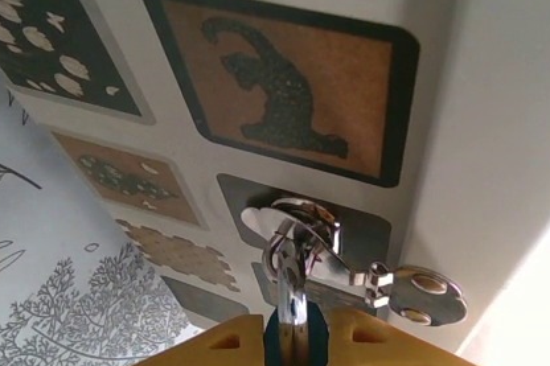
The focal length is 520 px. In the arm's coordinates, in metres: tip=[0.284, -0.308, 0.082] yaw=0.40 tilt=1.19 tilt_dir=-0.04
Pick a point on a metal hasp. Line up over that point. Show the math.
Metal hasp: at (302, 233)
Going straight down, the gripper lands at: (5, 214)
Error right in the image: about 0.009 m
Error up in the image: about 0.021 m (measured in the arm's xy plane; from this camera angle, the point appears below the landing spot)
Image right, in the arm's axes = (cos(yaw), sin(yaw)) = (cos(0.40), sin(0.40)) = (0.921, 0.389)
Image up, in the arm's axes = (-sin(yaw), cos(yaw)) = (-0.389, 0.921)
Move = error right * image right + error up * image up = 0.009 * (0.921, 0.389) + 0.021 * (-0.389, 0.921) = (0.000, 0.023) m
Goal = tip + move = (0.284, -0.308) + (0.000, 0.023) = (0.284, -0.285) m
Distance to move = sqrt(0.000^2 + 0.023^2) = 0.023 m
Lined up already (within 0.02 m)? 0.023 >= 0.02, so no
